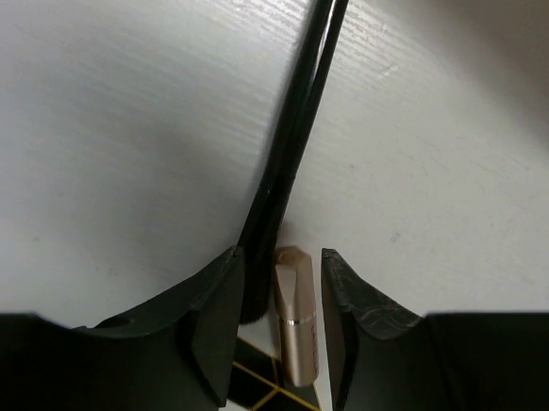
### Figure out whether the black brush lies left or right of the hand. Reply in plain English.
Aligning the TCP with the black brush requires a shift to the right.

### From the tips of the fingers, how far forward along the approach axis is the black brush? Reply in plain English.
Along where the gripper points, the separation between its tips and the black brush is 2.2 inches.

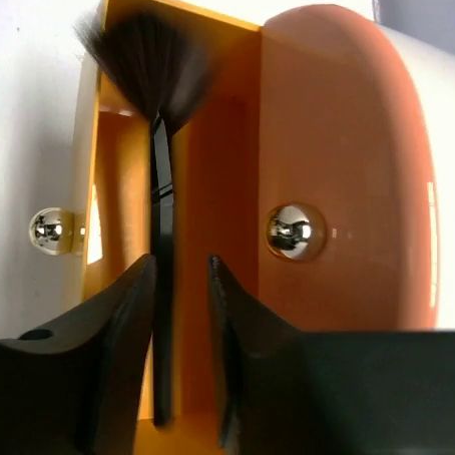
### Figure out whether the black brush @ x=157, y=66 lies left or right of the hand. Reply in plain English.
Aligning the TCP with the black brush @ x=157, y=66 requires a shift to the left.

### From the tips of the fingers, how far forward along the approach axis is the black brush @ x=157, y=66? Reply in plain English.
Along where the gripper points, the separation between its tips and the black brush @ x=157, y=66 is 3.6 inches.

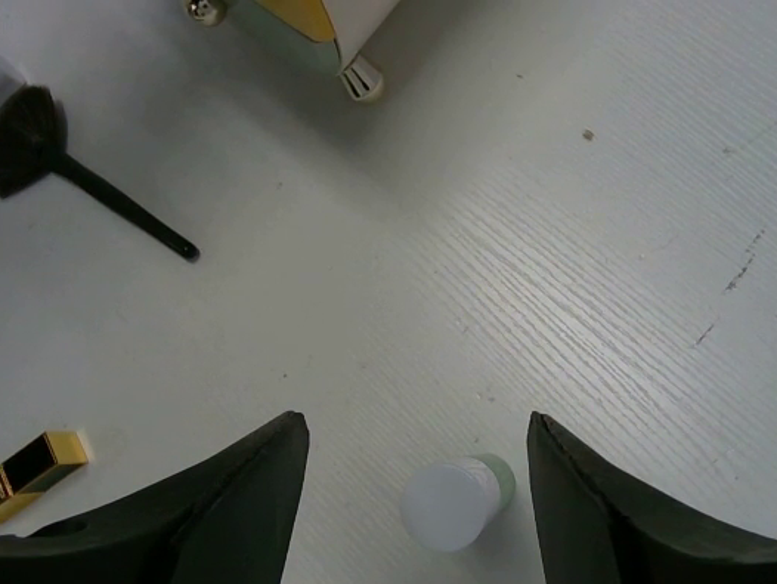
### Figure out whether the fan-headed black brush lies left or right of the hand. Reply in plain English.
Aligning the TCP with the fan-headed black brush requires a shift to the left.

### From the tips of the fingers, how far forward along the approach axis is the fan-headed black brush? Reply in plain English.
Along where the gripper points, the separation between its tips and the fan-headed black brush is 11.1 inches.

